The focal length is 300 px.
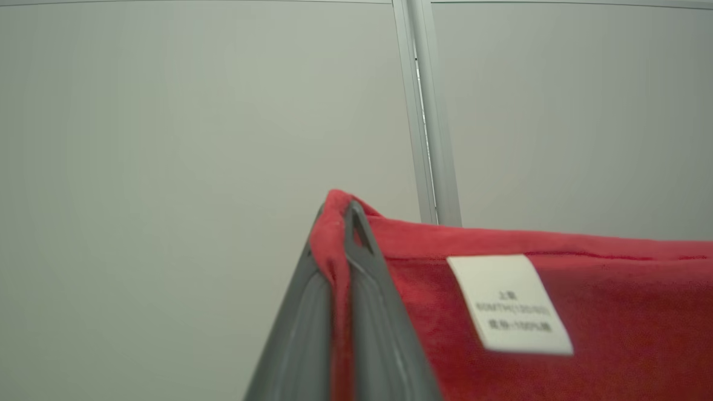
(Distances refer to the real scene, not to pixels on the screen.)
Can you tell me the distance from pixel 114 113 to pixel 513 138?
0.678 metres

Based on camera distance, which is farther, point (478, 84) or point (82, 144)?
point (478, 84)

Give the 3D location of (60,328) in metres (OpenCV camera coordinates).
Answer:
(-0.432, 0.189, 0.405)

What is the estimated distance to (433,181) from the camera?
20.78 inches

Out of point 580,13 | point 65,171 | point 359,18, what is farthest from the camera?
point 580,13

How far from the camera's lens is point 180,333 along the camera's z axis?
1.423ft

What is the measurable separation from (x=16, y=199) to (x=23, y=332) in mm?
194

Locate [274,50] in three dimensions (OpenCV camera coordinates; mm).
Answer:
(-137, -253, 482)

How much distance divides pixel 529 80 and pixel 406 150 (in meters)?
0.293

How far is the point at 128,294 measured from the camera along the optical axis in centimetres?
42.1

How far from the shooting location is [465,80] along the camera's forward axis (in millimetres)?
549

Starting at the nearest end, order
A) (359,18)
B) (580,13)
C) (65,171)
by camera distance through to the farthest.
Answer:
1. (65,171)
2. (359,18)
3. (580,13)

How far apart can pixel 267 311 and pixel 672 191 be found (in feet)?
2.706

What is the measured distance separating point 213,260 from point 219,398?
0.678ft

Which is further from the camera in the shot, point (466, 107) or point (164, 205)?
point (466, 107)

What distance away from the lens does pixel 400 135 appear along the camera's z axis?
51.5 centimetres

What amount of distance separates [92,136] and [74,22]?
0.623 ft

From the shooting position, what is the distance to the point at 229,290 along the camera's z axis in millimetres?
448

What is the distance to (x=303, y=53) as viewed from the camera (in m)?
0.492

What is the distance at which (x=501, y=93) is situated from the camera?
0.558 metres

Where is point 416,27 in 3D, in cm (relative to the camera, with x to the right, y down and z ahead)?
(10.9, -31.7, 52.7)

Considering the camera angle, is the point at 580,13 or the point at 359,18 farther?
the point at 580,13

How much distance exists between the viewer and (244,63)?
0.470 meters
